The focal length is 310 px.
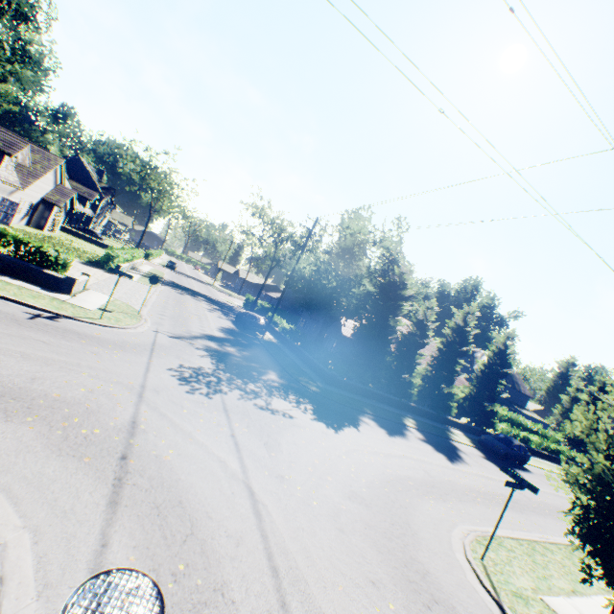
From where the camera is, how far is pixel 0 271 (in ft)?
44.5

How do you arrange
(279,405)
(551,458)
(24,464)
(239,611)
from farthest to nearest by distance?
(551,458) → (279,405) → (24,464) → (239,611)

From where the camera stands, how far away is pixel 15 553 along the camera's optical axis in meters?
3.82

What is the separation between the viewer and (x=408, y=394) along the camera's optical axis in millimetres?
24625

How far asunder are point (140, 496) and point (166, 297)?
23.4m

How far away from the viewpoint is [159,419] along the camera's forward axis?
318 inches

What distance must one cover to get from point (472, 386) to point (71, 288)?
1312 inches

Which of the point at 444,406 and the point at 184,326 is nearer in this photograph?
the point at 184,326

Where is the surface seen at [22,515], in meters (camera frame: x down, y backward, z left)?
(2.90, -4.27, 3.96)

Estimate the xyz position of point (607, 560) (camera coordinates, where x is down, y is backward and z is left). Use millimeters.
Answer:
(4821, -5832, -5714)

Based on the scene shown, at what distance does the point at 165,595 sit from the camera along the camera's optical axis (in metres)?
4.11

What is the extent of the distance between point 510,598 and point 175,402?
32.4 ft

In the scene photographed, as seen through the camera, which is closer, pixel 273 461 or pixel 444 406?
pixel 273 461

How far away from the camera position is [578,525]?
20.5 ft

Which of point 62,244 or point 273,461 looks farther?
point 62,244

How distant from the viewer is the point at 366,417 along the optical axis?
17734 mm

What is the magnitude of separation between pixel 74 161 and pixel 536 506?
68235mm

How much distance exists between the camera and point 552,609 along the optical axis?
295 inches

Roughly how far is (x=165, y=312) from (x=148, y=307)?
1196 mm

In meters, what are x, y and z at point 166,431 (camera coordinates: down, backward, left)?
(3.12, -7.71, 3.53)

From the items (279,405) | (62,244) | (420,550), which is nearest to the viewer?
(420,550)

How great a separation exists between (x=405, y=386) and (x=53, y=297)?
22856 millimetres

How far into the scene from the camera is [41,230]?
1276 inches
